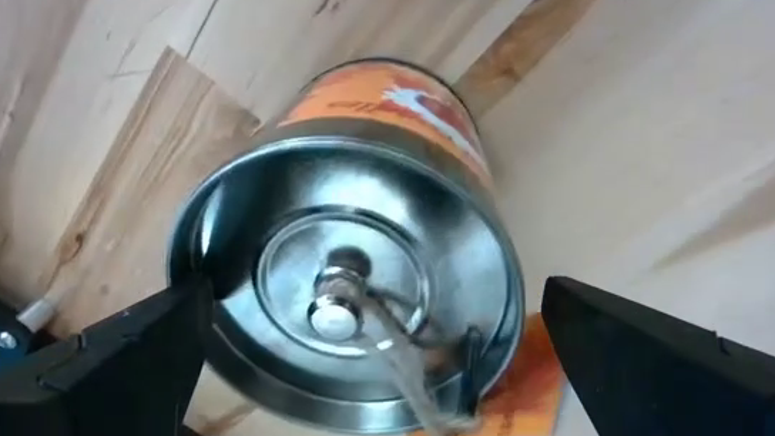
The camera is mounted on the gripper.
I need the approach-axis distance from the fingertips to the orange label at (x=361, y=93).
1.7 centimeters.

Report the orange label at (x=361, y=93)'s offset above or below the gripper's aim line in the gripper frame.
Up: 4.6 centimeters.

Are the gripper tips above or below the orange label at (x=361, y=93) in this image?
Below.

